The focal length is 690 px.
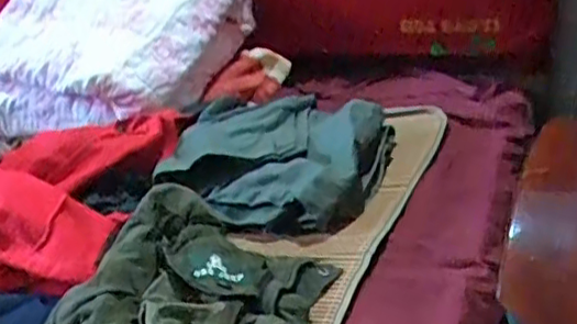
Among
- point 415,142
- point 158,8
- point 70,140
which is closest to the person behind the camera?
point 70,140

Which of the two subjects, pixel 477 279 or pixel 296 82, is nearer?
pixel 477 279

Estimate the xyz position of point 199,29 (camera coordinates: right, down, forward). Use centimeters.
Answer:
(-14.3, -21.3, 110.9)

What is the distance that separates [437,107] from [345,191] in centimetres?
29.3

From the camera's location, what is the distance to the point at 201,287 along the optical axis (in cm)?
63.8

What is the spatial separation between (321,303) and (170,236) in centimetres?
16.8

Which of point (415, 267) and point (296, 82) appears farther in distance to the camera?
point (296, 82)

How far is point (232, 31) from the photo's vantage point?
120.4cm

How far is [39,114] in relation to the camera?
44.02 inches

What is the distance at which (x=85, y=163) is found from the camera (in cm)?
82.0

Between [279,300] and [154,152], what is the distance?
0.343 metres

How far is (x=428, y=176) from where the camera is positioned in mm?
896

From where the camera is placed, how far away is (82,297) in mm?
645

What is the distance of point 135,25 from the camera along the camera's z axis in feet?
3.674

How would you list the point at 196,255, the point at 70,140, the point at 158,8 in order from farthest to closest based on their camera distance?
the point at 158,8, the point at 70,140, the point at 196,255

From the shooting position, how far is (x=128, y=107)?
101.6 centimetres

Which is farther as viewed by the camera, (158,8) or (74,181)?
(158,8)

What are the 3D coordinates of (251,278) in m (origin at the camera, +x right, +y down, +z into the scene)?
(-0.037, 0.115, 0.686)

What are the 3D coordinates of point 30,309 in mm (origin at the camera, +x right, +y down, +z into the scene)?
(-266, 152, 712)

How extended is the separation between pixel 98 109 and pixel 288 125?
1.025 feet

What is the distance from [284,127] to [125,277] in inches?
13.69

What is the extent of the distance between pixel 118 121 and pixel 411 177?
45.4cm

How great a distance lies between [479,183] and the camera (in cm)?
86.4
